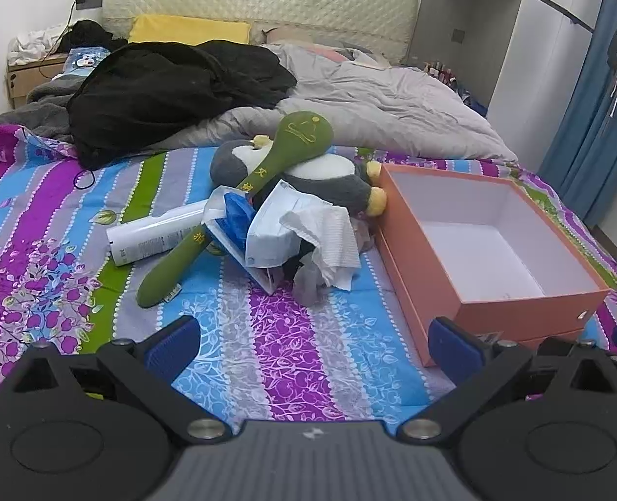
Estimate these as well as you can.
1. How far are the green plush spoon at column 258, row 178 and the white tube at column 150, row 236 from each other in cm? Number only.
19.3
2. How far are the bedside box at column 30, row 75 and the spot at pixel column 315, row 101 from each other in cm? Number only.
153.9
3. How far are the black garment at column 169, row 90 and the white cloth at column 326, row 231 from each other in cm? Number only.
48.5
